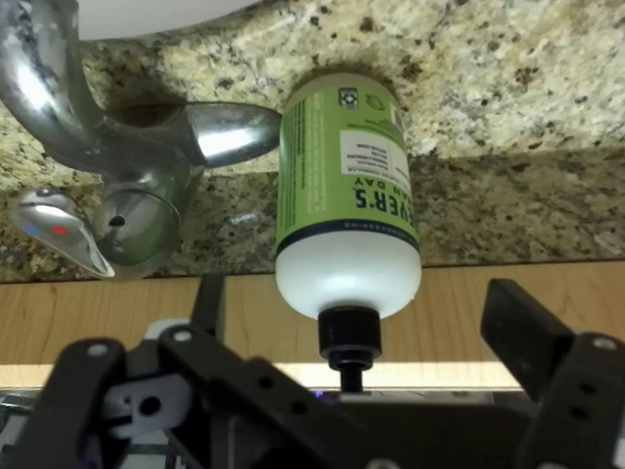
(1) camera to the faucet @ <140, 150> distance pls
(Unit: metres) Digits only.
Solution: 0.238
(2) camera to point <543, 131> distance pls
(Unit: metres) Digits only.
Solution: 0.316
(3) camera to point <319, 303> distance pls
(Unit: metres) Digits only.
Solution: 0.218
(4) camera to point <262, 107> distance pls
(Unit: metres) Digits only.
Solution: 0.296
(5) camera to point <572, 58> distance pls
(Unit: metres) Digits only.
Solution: 0.272
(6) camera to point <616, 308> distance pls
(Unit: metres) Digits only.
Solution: 0.269
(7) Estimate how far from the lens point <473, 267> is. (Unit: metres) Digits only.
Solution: 0.291
